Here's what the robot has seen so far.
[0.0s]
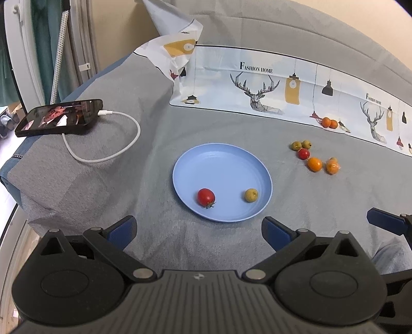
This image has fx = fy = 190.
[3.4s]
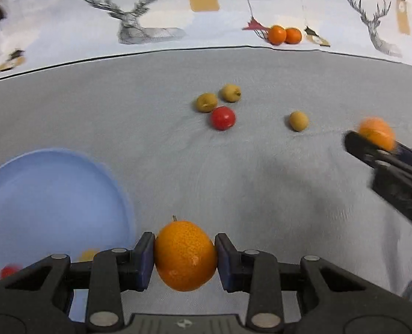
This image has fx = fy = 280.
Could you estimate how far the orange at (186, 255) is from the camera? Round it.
5 inches

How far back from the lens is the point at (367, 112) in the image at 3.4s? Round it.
16 inches

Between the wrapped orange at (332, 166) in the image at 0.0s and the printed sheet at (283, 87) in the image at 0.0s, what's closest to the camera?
The wrapped orange

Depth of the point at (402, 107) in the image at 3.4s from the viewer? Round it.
17 inches

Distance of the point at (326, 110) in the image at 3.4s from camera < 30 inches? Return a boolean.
True

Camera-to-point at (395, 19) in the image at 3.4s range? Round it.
22 inches

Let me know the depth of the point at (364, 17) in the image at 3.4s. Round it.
22 inches

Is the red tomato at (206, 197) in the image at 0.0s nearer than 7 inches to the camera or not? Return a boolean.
False

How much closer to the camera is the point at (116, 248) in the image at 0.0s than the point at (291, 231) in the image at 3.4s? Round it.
8 inches

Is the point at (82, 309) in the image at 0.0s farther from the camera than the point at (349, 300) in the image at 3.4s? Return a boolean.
False

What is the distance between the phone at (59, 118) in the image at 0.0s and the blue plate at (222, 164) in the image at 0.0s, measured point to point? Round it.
13 inches

